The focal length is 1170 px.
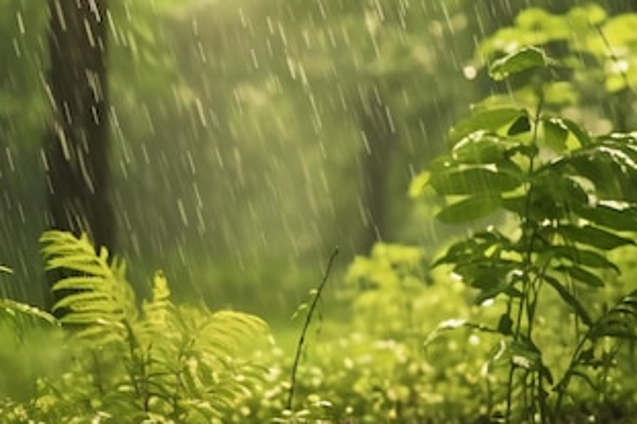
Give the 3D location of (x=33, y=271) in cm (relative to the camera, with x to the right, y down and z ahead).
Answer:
(-541, 113, 2222)

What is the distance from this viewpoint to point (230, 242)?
1652 inches

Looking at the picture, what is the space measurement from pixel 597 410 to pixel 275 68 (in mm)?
23591

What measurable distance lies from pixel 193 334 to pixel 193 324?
81mm

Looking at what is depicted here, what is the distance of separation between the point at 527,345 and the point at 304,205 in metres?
39.4

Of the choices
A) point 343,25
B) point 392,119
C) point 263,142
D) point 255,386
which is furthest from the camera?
point 263,142

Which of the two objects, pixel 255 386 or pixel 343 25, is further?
pixel 343 25

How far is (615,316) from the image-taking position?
614 centimetres

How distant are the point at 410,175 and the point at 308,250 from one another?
10.1 meters

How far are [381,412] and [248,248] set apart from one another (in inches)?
1223

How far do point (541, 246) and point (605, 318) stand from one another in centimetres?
50

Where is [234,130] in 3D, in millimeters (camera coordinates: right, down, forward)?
(-2717, -2651, 37772)

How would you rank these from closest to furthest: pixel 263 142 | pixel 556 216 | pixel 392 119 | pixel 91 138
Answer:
pixel 556 216 < pixel 91 138 < pixel 392 119 < pixel 263 142

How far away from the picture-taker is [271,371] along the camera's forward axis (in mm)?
6906

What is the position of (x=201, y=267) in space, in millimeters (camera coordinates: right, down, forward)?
(-2933, 1390, 29329)

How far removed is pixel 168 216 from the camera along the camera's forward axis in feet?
131

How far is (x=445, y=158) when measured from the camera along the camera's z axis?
19.7 feet

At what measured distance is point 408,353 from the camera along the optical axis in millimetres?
8557

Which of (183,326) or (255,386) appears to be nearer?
(183,326)

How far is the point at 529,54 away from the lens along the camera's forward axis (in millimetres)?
5827

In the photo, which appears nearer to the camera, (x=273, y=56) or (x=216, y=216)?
(x=273, y=56)

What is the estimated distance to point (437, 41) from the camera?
22367mm

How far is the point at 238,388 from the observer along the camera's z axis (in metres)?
6.03
